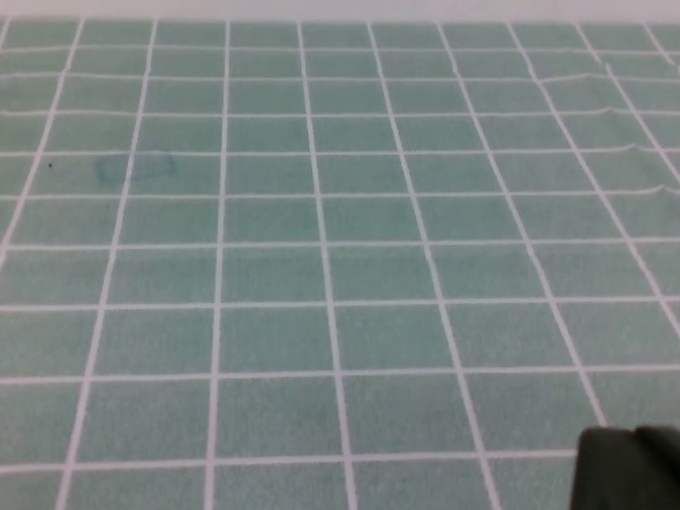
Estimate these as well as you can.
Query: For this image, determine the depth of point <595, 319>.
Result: 368 mm
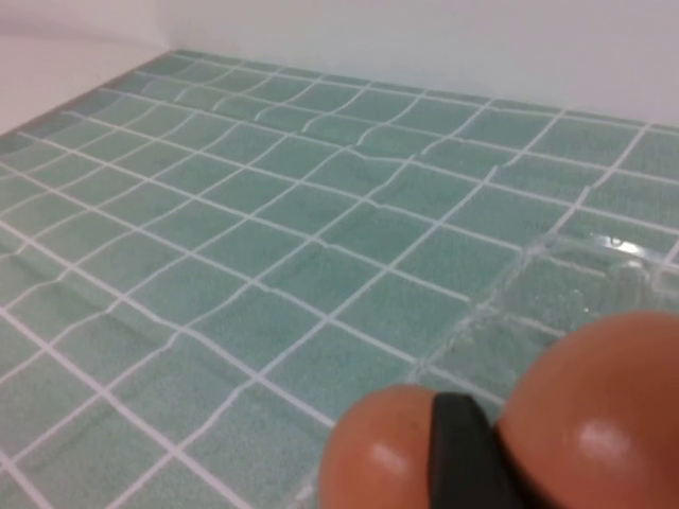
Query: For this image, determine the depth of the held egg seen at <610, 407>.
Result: 95 mm
